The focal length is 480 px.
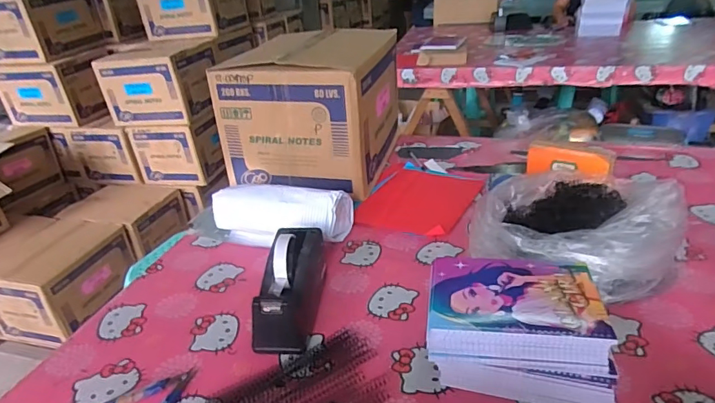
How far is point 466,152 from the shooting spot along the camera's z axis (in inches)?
51.25

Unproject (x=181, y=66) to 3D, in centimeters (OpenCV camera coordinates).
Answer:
(-82.8, -63.4, 223.2)

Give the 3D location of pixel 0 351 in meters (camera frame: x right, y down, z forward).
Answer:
(-1.623, 0.683, 2.166)

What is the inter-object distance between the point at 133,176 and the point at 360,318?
2.23 meters

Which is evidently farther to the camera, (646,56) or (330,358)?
(646,56)

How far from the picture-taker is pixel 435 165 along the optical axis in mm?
1229

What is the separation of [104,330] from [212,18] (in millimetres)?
2237

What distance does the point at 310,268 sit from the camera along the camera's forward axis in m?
0.73

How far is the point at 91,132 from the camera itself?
2.48m

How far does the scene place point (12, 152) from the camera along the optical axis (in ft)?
7.83

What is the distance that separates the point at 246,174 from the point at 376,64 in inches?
15.54

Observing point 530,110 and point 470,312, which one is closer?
point 470,312

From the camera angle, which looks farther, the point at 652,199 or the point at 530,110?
the point at 530,110

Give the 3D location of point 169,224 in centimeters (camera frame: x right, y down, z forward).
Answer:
(-94.0, 11.4, 237.7)

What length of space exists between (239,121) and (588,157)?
74.1 cm

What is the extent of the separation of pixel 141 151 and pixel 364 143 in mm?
1850

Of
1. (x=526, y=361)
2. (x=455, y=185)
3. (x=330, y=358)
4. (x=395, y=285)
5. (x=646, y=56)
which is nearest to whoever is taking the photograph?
(x=526, y=361)

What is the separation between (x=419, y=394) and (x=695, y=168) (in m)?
0.94

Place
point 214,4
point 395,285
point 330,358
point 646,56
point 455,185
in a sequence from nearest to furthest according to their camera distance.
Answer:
point 330,358
point 395,285
point 455,185
point 646,56
point 214,4

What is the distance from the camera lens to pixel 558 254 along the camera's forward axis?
685 millimetres

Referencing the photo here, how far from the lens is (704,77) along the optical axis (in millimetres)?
2006

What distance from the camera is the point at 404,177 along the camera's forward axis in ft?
3.83

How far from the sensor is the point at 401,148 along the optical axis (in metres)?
1.35
